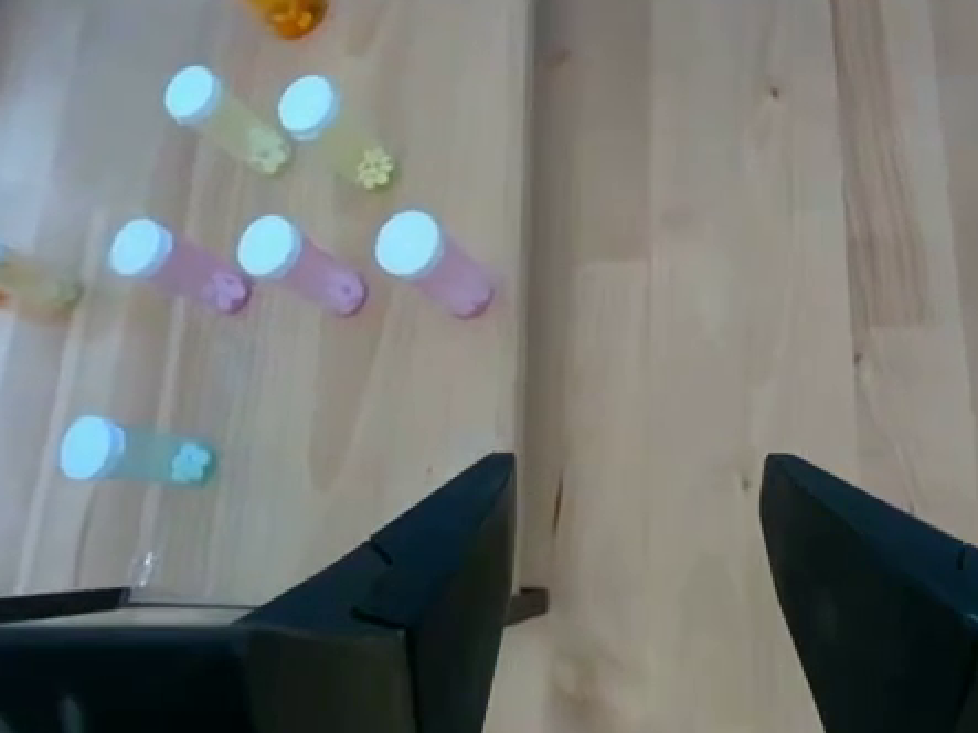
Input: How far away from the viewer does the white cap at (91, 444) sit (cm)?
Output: 29.0 cm
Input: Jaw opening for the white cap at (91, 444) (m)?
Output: 0.027 m
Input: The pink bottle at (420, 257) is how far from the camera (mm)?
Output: 271 mm
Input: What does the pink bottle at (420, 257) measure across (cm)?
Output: 2.3 cm
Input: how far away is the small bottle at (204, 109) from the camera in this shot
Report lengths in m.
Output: 0.324 m
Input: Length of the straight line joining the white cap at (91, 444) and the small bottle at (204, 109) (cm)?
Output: 15.6 cm
